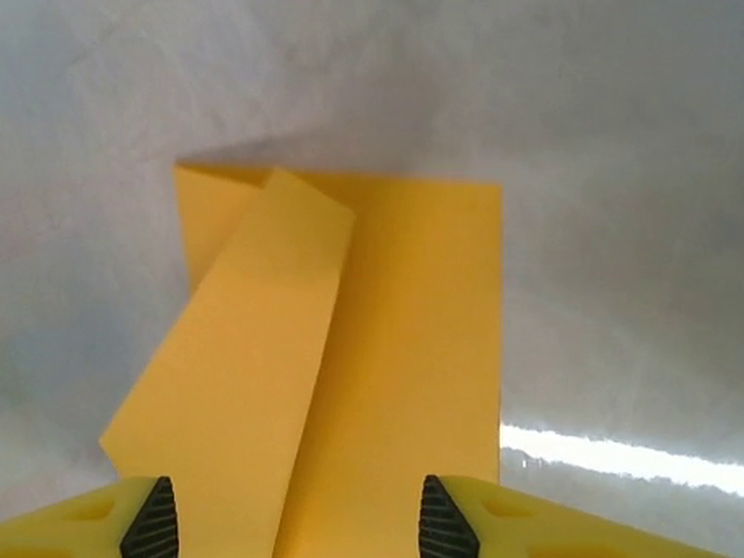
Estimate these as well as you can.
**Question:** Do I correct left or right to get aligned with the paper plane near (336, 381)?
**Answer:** right

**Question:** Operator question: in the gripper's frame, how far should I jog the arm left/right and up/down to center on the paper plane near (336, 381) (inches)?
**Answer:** right: 0.4 inches; down: 0.9 inches

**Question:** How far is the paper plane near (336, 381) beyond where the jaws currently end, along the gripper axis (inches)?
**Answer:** 2.4 inches

